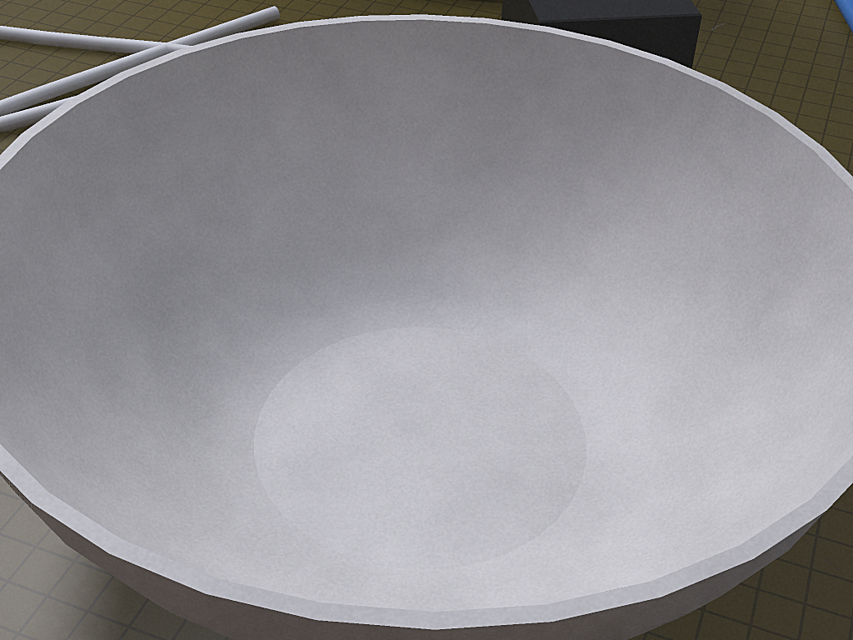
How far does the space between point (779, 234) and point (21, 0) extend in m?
0.320

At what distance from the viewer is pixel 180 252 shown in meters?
0.294

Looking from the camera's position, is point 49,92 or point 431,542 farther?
point 49,92

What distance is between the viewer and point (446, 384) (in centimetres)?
29.1

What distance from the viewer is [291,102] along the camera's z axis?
1.016 ft

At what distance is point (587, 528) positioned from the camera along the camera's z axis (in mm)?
255

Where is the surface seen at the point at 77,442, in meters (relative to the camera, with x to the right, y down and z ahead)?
(-0.072, 0.025, 0.241)

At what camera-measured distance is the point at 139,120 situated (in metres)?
0.287

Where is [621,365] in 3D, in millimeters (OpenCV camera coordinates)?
(49, 11, 292)

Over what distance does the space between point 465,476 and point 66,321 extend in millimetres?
96

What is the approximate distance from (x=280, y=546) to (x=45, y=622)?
5.0 cm

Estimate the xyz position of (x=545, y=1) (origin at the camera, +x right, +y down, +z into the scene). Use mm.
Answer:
(36, -96, 353)

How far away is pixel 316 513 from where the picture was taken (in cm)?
25.8

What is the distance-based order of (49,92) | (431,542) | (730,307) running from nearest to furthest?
1. (431,542)
2. (730,307)
3. (49,92)

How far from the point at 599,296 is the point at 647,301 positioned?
0.044 feet

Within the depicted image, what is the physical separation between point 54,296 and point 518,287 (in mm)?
119

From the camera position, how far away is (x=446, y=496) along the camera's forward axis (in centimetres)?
26.3

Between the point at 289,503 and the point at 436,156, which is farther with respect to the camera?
the point at 436,156

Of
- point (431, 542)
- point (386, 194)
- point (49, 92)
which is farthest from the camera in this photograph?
point (49, 92)

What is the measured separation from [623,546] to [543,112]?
12.3cm

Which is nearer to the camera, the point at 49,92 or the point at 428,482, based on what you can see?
the point at 428,482

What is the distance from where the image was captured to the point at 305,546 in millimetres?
251

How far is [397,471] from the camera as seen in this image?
26.9cm
